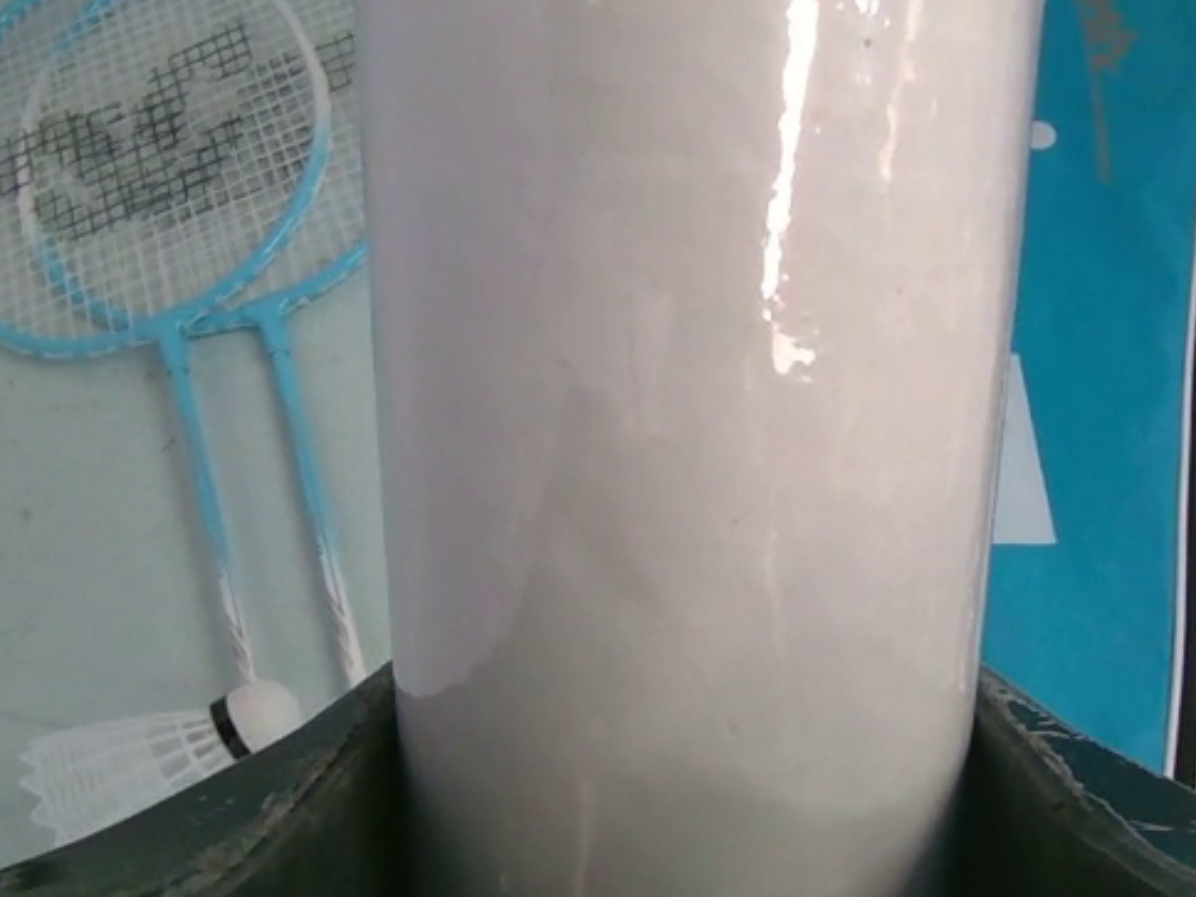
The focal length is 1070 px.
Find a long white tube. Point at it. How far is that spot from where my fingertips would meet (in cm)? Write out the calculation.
Where the fingertips would meet: at (688, 669), depth: about 14.9 cm
Long white tube: at (698, 137), depth: about 7.7 cm
Ahead = object depth - fingertip depth = 7.7 - 14.9 = -7.2 cm
Right of the fingertips: about 0.1 cm
Down from the fingertips: about -4.7 cm
Distance = sqrt(ahead^2 + right^2 + down^2) = sqrt((-7.2)^2 + 0.1^2 + (-4.7)^2) = 8.6 cm
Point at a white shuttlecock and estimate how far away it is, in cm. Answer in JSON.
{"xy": [114, 767], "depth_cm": 33.4}
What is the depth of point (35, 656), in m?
0.407
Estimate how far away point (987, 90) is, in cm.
8.6
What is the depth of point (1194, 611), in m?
0.376
